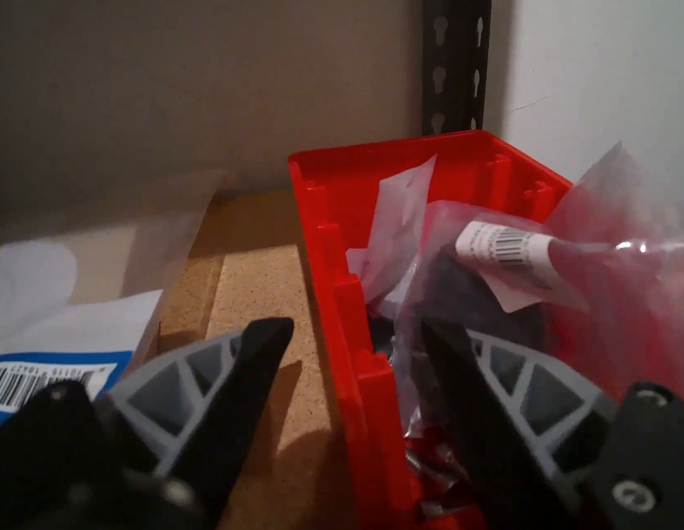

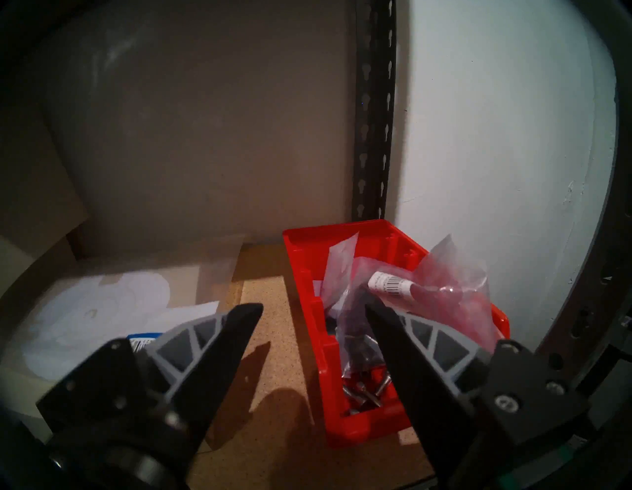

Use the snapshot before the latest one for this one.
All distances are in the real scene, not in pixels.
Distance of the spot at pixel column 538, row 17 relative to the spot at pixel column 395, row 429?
359 millimeters
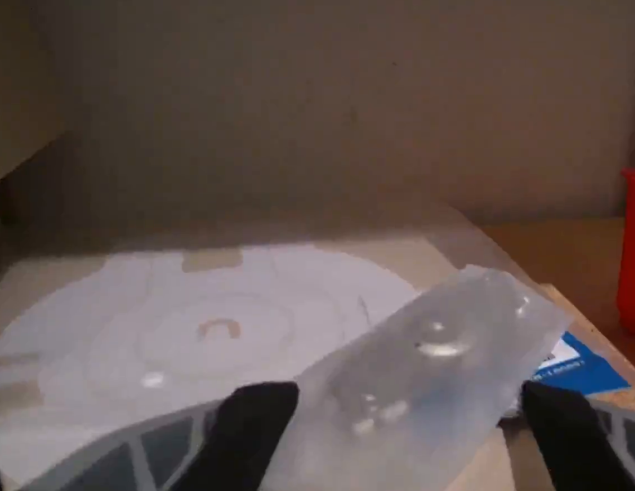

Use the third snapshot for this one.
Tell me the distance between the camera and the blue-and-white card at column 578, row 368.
123 millimeters
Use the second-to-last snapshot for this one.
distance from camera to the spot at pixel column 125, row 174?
291 millimeters
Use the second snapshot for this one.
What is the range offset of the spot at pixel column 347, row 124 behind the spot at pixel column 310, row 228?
99 millimeters
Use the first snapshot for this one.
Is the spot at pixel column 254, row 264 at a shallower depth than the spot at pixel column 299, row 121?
yes
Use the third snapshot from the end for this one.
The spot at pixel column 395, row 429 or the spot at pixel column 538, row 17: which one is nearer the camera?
the spot at pixel column 395, row 429
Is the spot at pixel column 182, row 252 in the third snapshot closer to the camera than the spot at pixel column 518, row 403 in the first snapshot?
no
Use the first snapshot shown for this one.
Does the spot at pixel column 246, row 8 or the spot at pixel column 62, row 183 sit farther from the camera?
the spot at pixel column 62, row 183
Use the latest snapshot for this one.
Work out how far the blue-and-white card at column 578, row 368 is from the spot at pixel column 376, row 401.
52 millimeters
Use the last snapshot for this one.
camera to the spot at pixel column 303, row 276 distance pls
198 millimeters
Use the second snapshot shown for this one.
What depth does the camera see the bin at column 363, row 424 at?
101 millimeters
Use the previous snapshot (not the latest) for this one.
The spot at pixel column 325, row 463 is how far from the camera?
117 millimeters
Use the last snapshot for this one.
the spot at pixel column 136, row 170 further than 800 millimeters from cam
no
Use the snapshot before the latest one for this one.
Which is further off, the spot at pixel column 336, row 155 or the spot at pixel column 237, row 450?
the spot at pixel column 336, row 155
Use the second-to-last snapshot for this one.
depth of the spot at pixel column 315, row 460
118 millimeters
